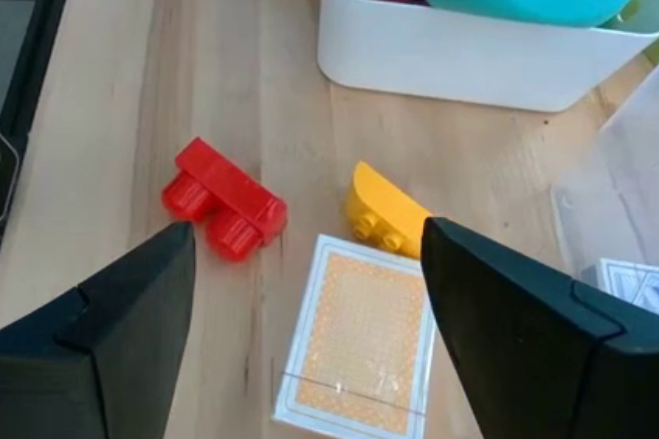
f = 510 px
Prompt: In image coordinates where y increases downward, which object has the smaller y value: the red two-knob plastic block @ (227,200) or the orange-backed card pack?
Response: The red two-knob plastic block.

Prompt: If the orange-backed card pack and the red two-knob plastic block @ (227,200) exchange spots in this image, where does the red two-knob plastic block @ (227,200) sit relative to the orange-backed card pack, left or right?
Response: Right.

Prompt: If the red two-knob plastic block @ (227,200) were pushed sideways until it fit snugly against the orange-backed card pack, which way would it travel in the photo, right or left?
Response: Right.

